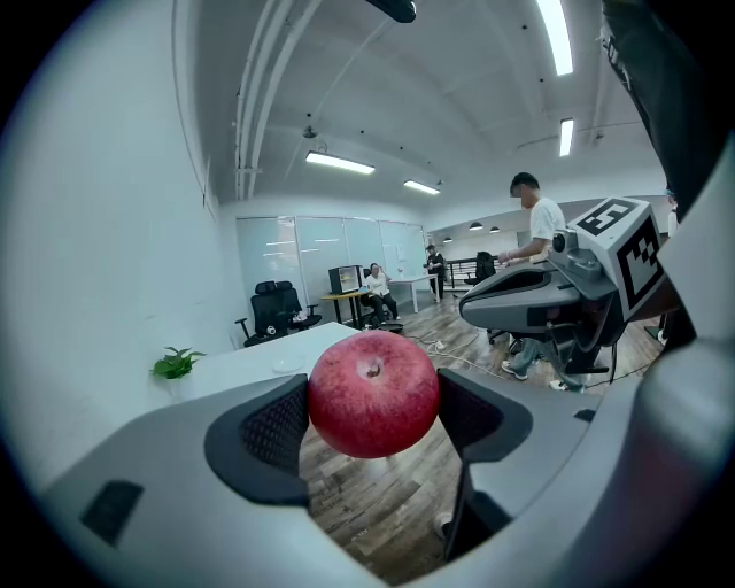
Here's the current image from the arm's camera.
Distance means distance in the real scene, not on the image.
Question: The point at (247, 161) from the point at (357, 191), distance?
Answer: 258 cm

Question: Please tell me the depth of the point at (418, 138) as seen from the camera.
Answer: 277 cm

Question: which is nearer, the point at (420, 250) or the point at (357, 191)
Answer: the point at (357, 191)

